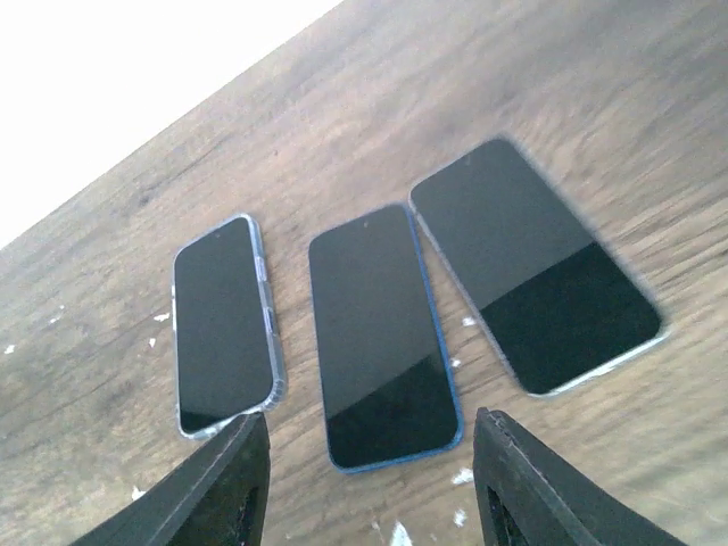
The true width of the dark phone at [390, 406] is 68 millimeters.
